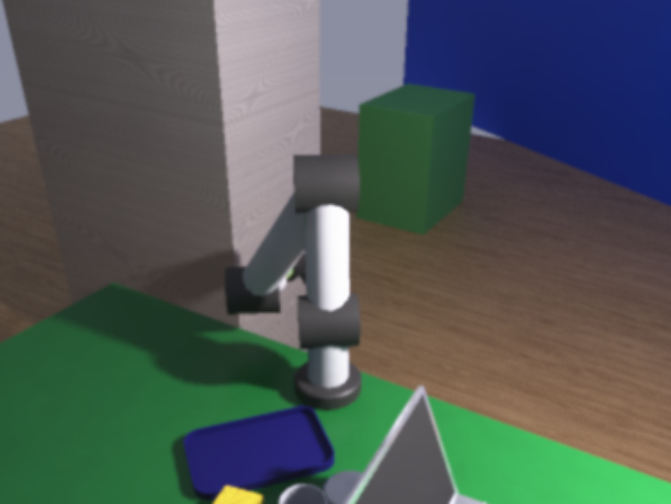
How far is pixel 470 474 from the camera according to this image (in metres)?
1.080

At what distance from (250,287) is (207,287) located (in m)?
0.747

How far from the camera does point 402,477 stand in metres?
0.883

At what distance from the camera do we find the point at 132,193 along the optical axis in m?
2.048

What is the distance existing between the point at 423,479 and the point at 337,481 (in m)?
0.155

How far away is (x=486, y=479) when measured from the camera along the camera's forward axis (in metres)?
1.069

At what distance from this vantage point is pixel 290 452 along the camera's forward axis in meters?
1.122

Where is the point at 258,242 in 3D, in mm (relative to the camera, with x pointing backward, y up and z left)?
(-2010, 27, 232)

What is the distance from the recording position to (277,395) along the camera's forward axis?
126.7cm

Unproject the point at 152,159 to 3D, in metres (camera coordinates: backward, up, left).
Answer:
(-1.944, 0.261, 0.524)

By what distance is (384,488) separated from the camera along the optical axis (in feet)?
2.756

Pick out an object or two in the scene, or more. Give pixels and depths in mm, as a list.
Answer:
- tray [258, 452]: 1122 mm

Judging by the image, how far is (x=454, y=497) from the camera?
1.014 meters
